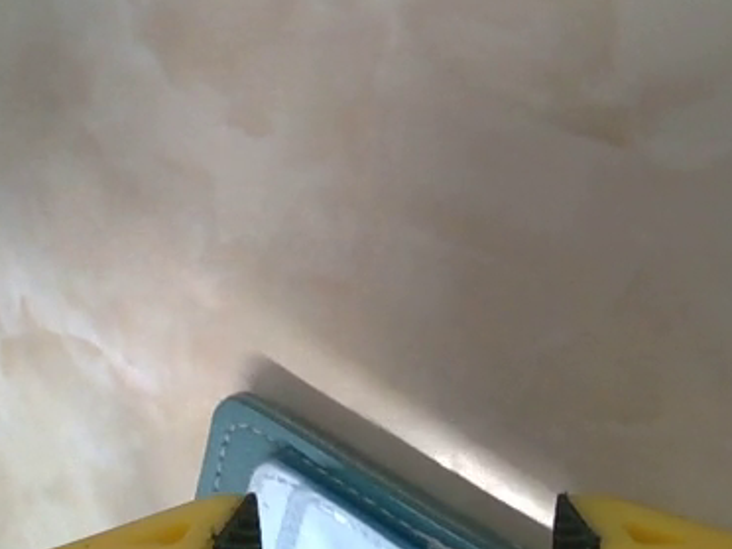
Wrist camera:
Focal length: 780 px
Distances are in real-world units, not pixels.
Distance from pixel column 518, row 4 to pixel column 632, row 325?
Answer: 43 millimeters
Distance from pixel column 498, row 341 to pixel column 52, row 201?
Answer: 96 millimeters
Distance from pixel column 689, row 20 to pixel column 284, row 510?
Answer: 89 millimeters
